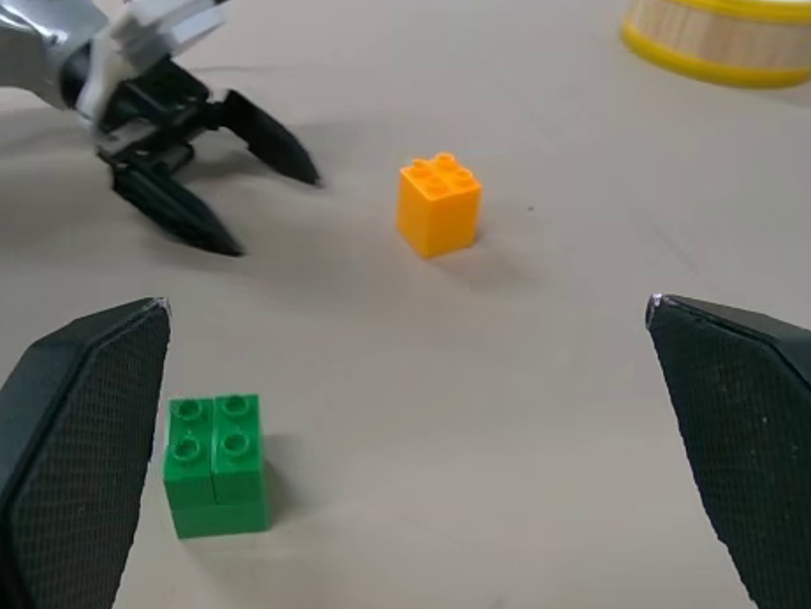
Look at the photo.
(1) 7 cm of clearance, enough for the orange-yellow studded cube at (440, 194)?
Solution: Yes.
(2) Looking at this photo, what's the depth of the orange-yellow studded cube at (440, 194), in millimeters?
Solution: Around 335 mm.
